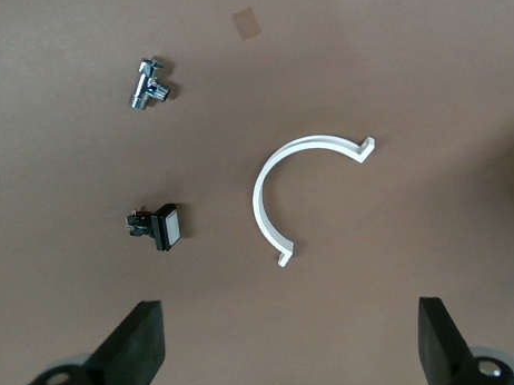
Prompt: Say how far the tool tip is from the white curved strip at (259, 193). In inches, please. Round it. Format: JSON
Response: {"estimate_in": 14}

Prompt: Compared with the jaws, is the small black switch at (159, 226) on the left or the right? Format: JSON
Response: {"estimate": "left"}

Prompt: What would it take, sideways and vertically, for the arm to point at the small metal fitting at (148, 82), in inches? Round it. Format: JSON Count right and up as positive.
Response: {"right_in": -7, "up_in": 4}

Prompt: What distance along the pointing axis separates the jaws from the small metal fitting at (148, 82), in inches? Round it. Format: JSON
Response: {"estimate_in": 13}

